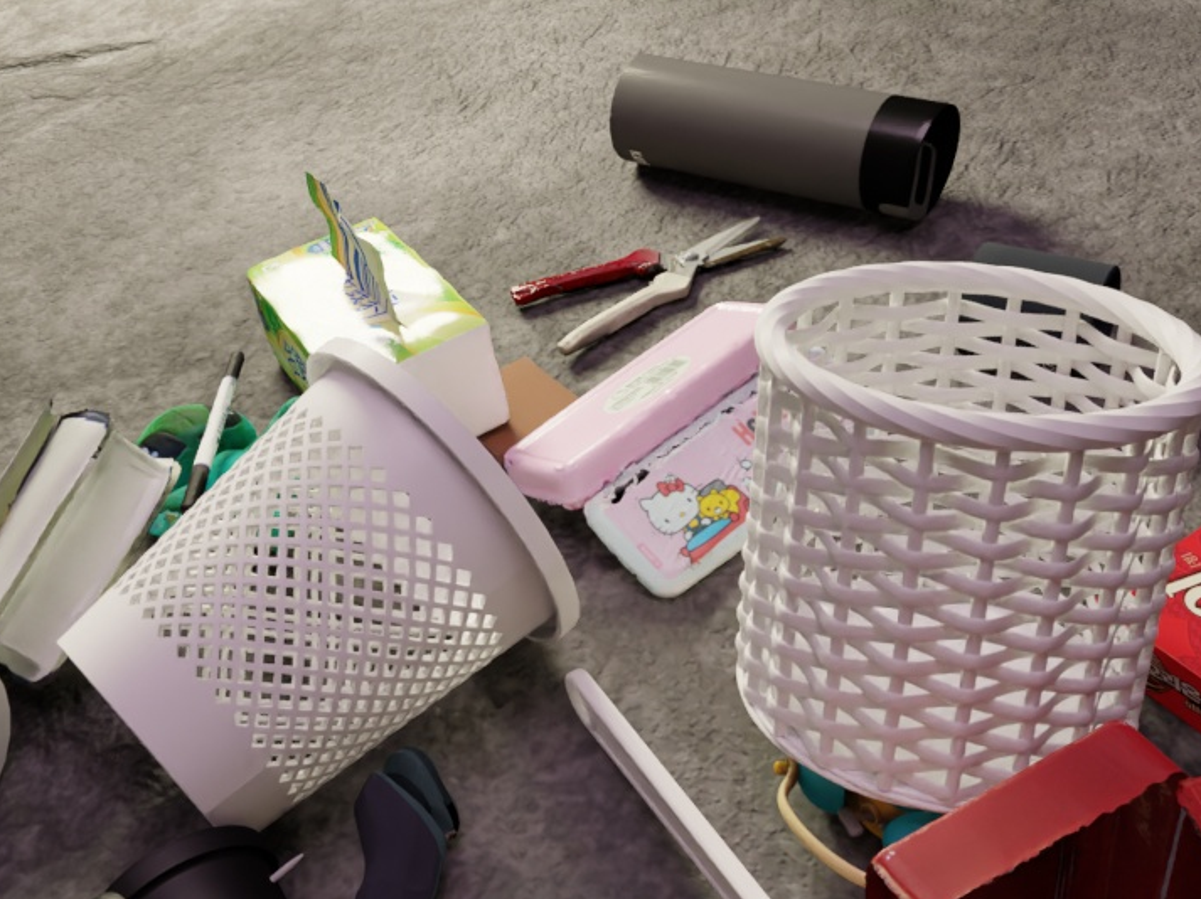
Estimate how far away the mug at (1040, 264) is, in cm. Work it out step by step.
Edges: (971, 256), (1119, 288)
Real size parallel to the image plane ≈ 9.3 cm
Size in the image = √((1119 − 971)² + (288 − 256)²) = 151 px
Focal length ≈ 1550 px
Distance = focal length × real size ÷ size in the image = 1550 × 9.3 ÷ 151 = 95.5 cm
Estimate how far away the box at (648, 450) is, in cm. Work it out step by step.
Edges: (517, 485), (762, 308)
Real size parallel to the image plane ≈ 17.9 cm
Size in the image = √((762 − 517)² + (485 − 308)²) = 302 px
Distance = focal length × real size ÷ size in the image = 1550 × 17.9 ÷ 302 = 91.9 cm
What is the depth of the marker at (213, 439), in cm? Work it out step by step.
Edges: (240, 351), (186, 508)
Real size parallel to the image plane ≈ 9.9 cm
Size in the image = √((240 − 186)² + (508 − 351)²) = 166 px
Distance = focal length × real size ÷ size in the image = 1550 × 9.9 ÷ 166 = 92.4 cm
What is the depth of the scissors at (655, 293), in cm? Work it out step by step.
Edges: (558, 352), (774, 236)
Real size parallel to the image plane ≈ 17.0 cm
Size in the image = √((774 − 558)² + (352 − 236)²) = 245 px
Distance = focal length × real size ÷ size in the image = 1550 × 17.0 ÷ 245 = 107.6 cm
